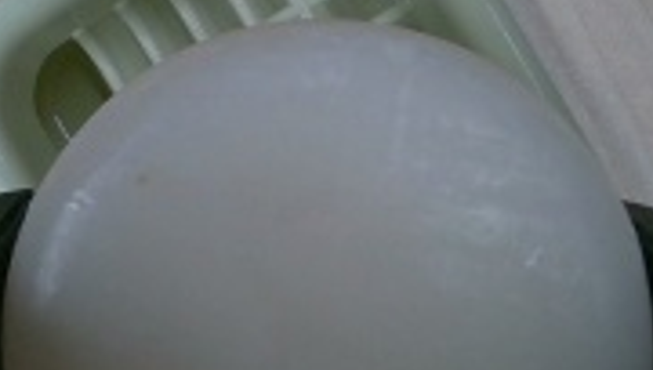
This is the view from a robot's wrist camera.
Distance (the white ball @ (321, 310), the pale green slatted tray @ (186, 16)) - 80mm.
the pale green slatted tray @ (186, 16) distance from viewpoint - 136mm.
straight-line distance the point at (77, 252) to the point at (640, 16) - 123mm.
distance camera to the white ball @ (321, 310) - 73mm.
